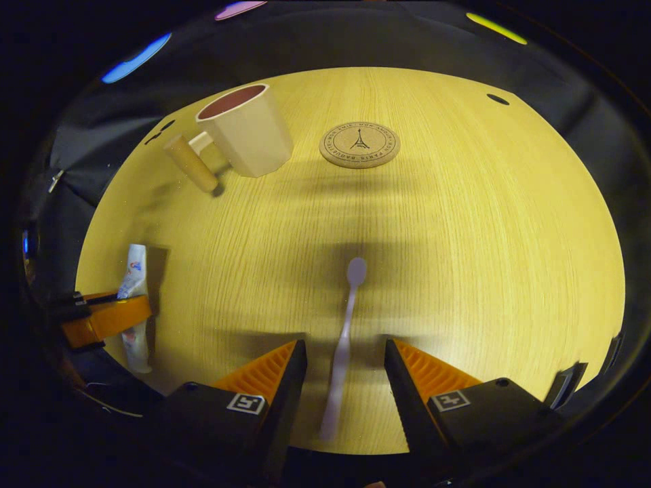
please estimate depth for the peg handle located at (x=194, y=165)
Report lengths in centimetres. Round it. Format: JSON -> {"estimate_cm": 17}
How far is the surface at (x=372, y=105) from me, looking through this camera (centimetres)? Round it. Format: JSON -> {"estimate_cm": 25}
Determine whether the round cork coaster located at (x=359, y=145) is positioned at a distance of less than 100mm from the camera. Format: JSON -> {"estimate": false}
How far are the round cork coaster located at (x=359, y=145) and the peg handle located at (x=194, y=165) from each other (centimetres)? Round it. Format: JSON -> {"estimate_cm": 18}
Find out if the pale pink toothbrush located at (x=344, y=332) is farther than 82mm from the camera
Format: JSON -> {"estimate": true}
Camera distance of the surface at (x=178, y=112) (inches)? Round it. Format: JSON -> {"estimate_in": 17}
